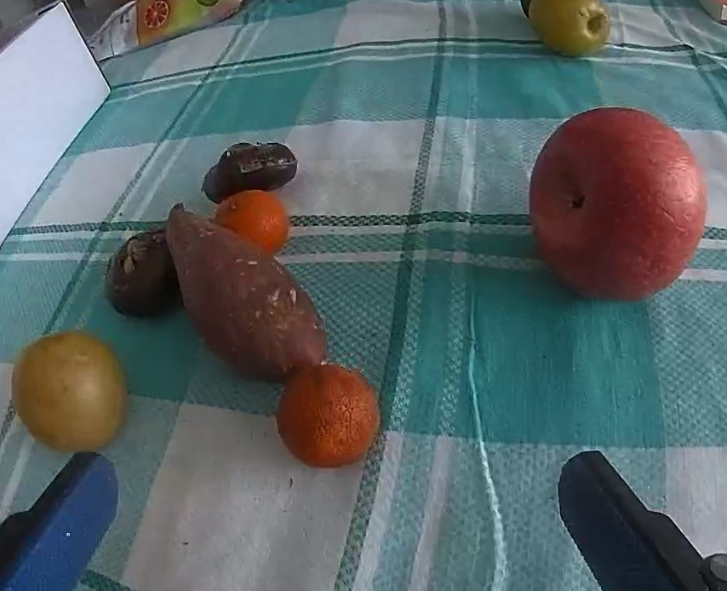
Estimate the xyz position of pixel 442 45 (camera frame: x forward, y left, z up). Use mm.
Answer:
(320, -54, 167)

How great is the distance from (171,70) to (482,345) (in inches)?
14.13

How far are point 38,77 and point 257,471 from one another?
0.33 meters

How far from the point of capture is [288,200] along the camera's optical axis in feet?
0.83

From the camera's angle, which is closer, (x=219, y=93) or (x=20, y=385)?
(x=20, y=385)

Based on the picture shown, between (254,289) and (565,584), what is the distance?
0.451ft

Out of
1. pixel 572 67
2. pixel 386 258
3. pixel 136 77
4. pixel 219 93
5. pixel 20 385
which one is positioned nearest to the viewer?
pixel 20 385

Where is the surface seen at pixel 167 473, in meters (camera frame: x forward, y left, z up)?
(0.176, 0.072, -0.065)

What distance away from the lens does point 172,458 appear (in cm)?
17.9

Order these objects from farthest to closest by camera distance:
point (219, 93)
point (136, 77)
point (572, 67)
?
1. point (136, 77)
2. point (219, 93)
3. point (572, 67)

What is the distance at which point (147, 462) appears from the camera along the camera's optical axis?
18.0 centimetres

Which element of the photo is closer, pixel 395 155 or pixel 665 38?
pixel 395 155

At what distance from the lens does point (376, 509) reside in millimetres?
155

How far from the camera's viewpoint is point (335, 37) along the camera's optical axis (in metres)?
0.36

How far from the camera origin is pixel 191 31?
0.44 metres

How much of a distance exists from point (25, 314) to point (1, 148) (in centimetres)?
13.4

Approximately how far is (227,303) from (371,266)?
0.06 metres

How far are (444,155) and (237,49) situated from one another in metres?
0.23

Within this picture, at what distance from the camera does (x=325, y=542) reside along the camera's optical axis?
151 mm

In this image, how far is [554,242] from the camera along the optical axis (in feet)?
0.56

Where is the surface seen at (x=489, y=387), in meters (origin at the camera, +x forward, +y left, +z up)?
(0.174, -0.043, -0.031)

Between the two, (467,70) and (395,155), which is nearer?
(395,155)

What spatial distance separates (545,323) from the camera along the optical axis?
0.603 ft
